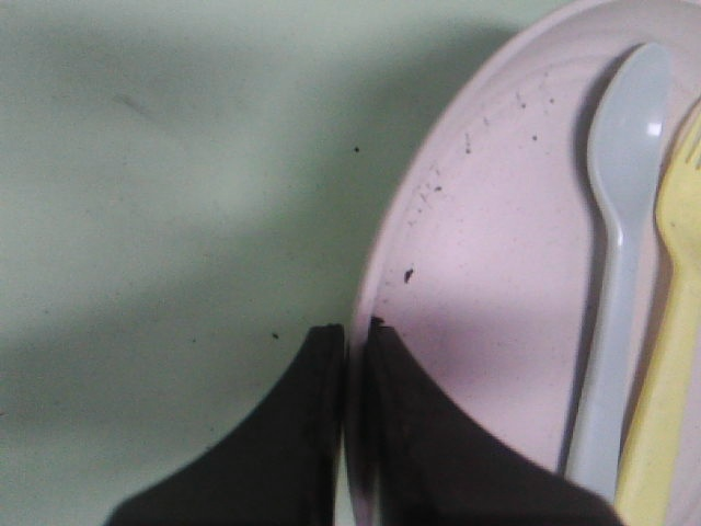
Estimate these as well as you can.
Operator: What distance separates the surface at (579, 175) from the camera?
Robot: ~18.3 cm
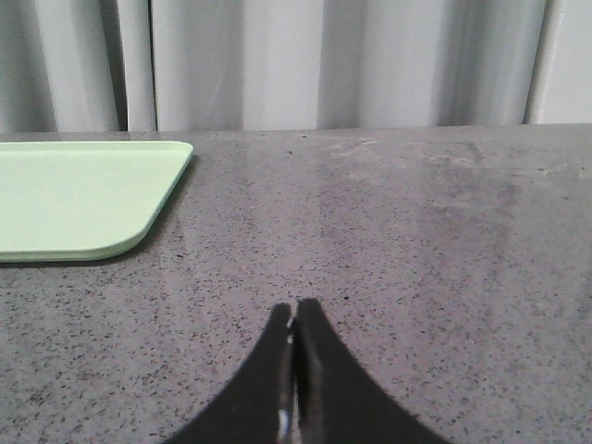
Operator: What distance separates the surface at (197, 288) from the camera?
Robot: ~29.0 cm
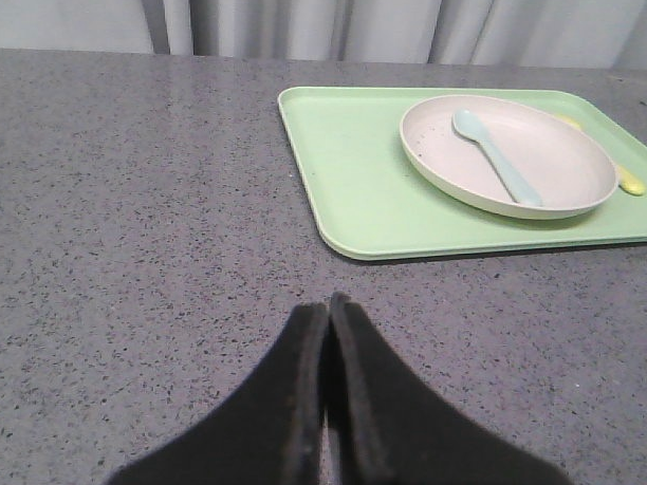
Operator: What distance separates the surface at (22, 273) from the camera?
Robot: ~32.8 cm
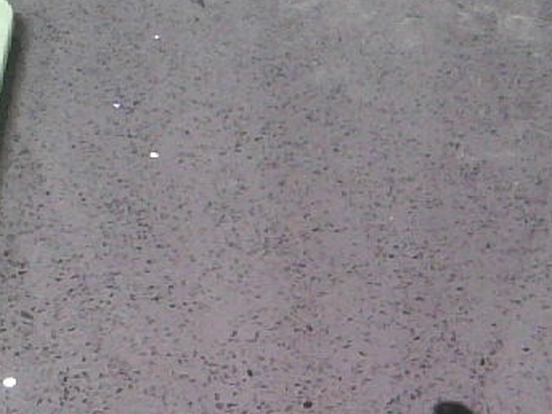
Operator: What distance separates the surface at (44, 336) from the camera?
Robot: ~32.6 cm
